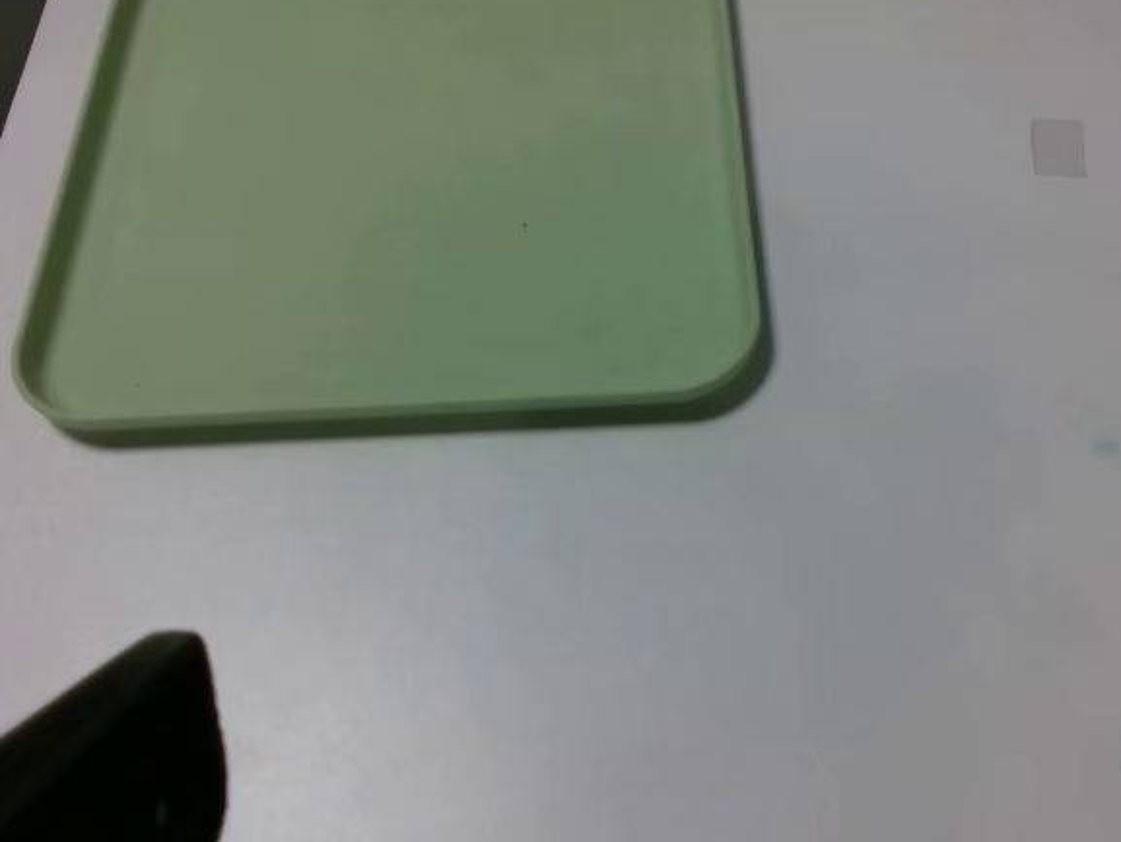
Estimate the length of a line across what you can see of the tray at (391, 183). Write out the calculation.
Real span ≈ 27.5 cm
Edges: (62, 192), (746, 174)
Span in pixels = √((746 − 62)² + (192 − 174)²) = 684 px
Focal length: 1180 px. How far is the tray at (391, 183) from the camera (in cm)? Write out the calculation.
Depth = focal length × real span / span in pixels = 1180 × 27.5 / 684 = 47.4 cm
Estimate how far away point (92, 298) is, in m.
0.457
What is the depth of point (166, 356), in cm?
44.2
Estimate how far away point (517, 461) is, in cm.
41.2
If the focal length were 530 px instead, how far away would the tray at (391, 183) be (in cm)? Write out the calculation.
Depth = focal length × real span / span in pixels = 530 × 27.5 / 684 = 21.3 cm
